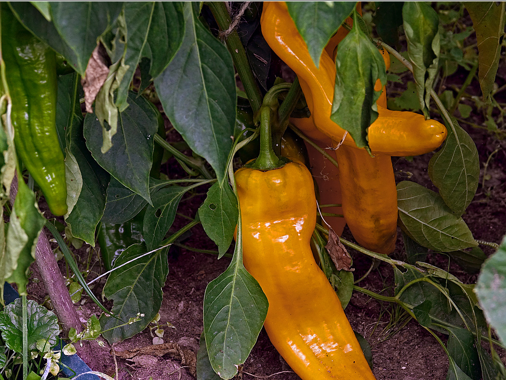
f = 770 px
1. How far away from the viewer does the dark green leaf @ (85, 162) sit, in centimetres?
54
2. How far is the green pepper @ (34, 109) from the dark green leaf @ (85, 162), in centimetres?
7
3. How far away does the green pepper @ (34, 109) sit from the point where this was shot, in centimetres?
48
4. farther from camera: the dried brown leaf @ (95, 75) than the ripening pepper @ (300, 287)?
No
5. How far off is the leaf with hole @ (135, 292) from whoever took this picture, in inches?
24
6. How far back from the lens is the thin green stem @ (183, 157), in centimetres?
64
